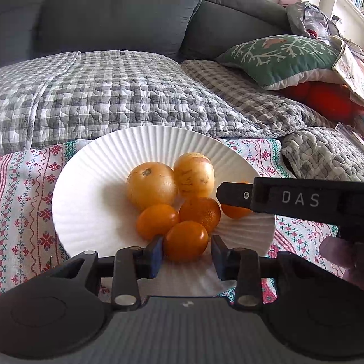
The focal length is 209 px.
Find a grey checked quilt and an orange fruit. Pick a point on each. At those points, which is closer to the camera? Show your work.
Grey checked quilt: pixel (96, 92), depth ≈ 27.7 cm
Orange fruit: pixel (186, 240), depth ≈ 14.9 cm
Depths: 14.9 < 27.7
Closer: orange fruit
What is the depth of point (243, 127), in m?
0.321
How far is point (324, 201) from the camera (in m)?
0.069
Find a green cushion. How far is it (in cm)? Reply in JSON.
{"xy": [283, 56], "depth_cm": 37.6}
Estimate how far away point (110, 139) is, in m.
0.229
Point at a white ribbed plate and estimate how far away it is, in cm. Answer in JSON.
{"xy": [87, 201], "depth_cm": 18.0}
